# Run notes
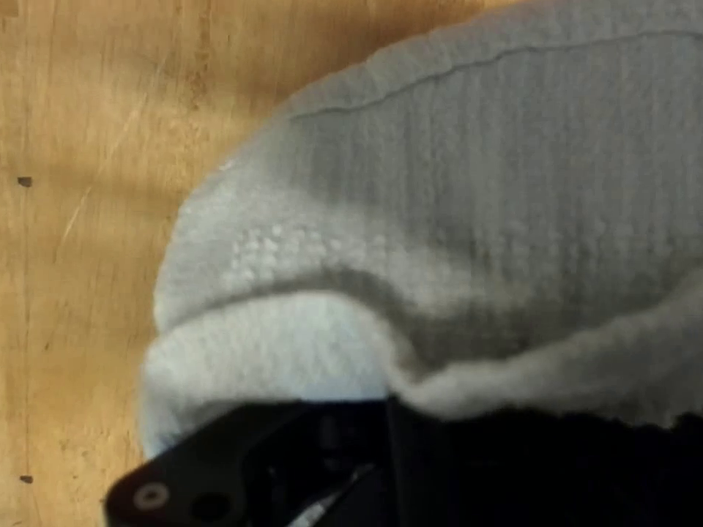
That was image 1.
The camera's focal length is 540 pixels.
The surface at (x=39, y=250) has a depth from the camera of 231 mm.
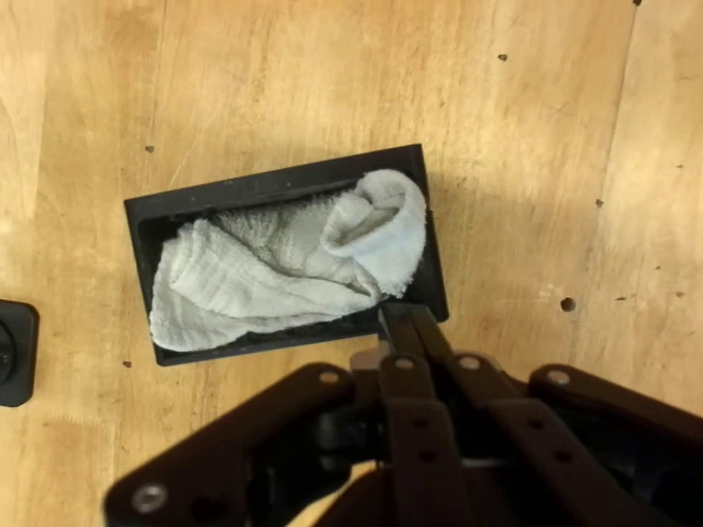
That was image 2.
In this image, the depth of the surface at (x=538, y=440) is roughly 95 mm.
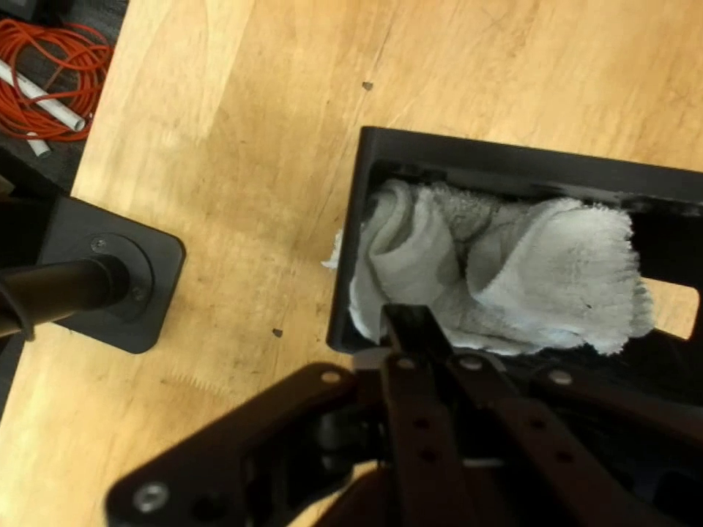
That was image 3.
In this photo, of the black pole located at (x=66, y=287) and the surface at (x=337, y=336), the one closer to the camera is the surface at (x=337, y=336).
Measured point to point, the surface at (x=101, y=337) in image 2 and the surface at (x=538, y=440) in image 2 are 350 mm apart.
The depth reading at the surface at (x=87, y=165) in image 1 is 223 mm.
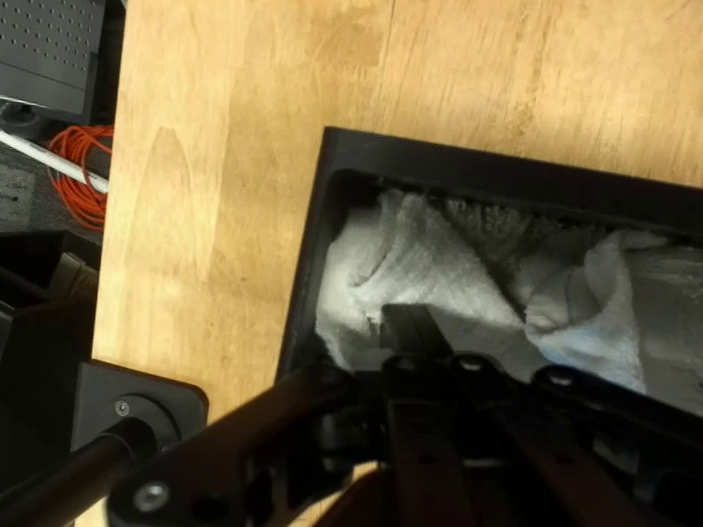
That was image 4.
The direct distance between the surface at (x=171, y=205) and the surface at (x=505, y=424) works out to 245 mm.
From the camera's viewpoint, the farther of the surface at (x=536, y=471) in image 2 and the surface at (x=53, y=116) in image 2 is the surface at (x=53, y=116) in image 2.
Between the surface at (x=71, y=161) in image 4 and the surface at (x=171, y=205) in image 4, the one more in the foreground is the surface at (x=171, y=205) in image 4.
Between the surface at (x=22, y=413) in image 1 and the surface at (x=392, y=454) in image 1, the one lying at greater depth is the surface at (x=22, y=413) in image 1.
